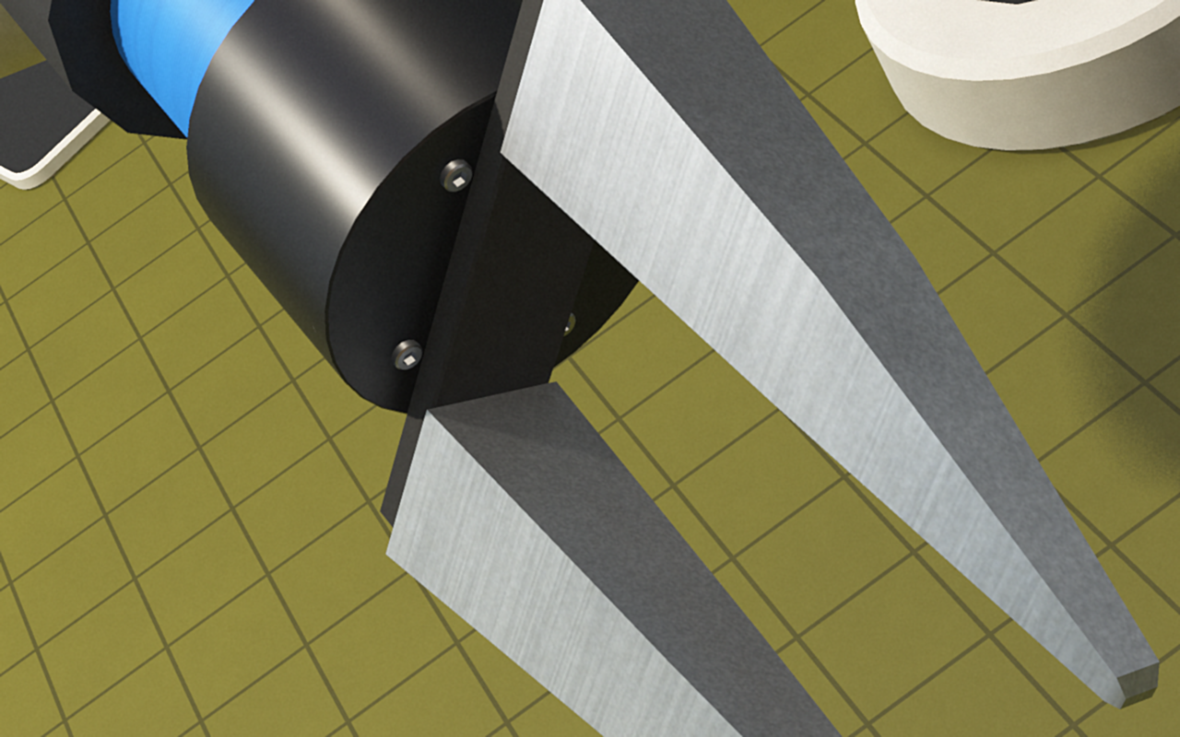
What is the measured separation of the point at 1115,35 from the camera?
2.165 ft

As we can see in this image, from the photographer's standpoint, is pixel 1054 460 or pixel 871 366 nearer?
pixel 871 366

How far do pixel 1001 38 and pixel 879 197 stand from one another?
0.200 ft

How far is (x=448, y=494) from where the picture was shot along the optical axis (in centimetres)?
39.0

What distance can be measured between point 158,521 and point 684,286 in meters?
0.451

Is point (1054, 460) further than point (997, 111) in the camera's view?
No

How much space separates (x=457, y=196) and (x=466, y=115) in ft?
0.050

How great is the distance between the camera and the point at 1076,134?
0.681m

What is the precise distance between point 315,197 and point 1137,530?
0.938 ft

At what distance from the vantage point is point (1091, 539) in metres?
0.593

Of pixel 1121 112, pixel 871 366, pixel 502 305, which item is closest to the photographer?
pixel 871 366

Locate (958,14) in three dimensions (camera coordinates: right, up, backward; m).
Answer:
(0.103, 0.099, -0.694)

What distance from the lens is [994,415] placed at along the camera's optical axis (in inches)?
12.40

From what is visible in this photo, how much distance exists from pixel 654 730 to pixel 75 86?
15.8cm

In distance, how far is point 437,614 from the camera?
0.677 metres

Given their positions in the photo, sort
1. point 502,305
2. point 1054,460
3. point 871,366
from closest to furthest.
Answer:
point 871,366
point 502,305
point 1054,460

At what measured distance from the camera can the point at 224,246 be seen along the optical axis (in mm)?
847

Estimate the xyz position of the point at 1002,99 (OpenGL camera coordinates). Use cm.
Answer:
(11.3, 7.4, -67.9)

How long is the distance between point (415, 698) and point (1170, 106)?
26.0cm

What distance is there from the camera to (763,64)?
346mm

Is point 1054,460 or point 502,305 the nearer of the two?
point 502,305

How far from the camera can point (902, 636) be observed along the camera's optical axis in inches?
23.57

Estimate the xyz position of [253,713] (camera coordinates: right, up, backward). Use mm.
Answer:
(-93, -95, -683)
